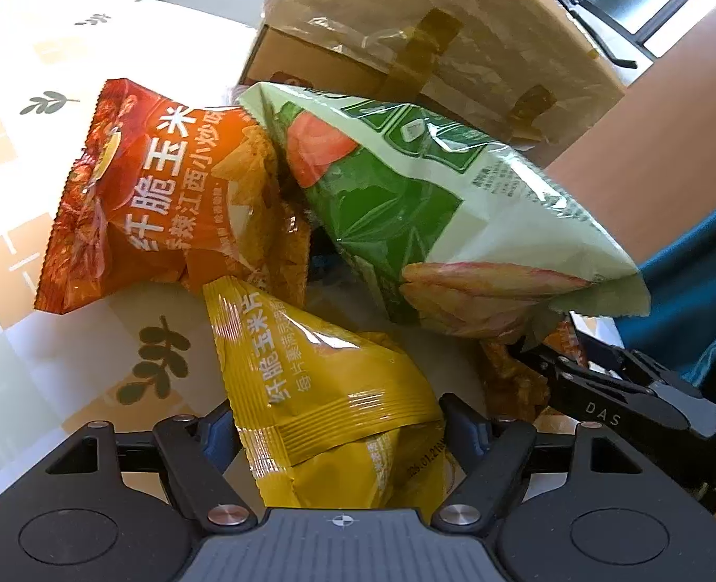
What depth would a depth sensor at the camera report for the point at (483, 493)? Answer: Estimated at 2.6 in.
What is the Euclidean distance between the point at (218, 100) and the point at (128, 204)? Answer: My estimate is 5.9 in.
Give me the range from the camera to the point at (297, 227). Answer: Depth: 7.6 in.
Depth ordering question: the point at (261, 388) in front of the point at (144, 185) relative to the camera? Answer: Yes.
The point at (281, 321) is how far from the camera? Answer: The depth is 4.7 in.
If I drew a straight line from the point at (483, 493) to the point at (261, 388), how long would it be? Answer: About 2.8 in, straight-line.
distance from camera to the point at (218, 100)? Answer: Around 9.7 in.
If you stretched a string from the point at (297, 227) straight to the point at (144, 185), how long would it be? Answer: Estimated: 3.1 in.
